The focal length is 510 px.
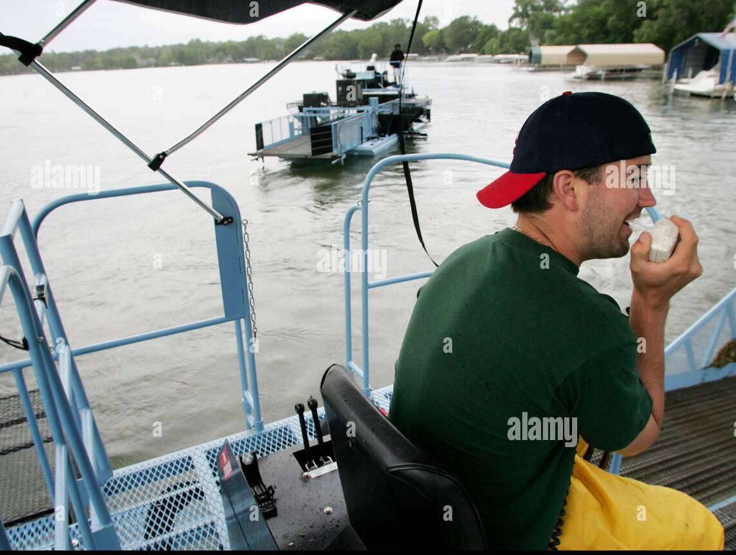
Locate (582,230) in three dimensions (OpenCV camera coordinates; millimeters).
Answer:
(512, -112, 1237)

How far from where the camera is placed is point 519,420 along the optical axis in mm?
1057

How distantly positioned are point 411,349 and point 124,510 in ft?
5.58

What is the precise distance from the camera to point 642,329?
131cm

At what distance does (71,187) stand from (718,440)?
63.3ft

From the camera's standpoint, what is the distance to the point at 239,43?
97.1 inches

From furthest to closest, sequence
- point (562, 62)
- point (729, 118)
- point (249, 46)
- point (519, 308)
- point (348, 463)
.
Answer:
1. point (562, 62)
2. point (729, 118)
3. point (249, 46)
4. point (348, 463)
5. point (519, 308)

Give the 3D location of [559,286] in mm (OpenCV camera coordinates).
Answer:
(390, 19, 1049)

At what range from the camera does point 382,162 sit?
2619mm

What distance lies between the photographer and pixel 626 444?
43.0 inches

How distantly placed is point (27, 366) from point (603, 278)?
9.79 meters

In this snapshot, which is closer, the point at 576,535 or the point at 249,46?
the point at 576,535

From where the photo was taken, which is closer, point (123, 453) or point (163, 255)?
point (123, 453)

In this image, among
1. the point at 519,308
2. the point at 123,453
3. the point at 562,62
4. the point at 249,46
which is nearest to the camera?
the point at 519,308

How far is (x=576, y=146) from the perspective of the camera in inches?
47.2

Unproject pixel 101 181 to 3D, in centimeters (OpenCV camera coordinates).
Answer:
(-838, -299, 1575)

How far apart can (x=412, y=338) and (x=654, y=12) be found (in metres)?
26.7

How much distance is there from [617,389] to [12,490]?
9.50ft

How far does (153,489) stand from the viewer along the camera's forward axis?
2244mm

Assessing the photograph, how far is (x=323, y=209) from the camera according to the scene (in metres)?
14.7

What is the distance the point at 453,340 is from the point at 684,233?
673 millimetres

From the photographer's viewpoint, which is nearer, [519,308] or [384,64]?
[519,308]

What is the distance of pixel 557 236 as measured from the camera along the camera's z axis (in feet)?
4.10
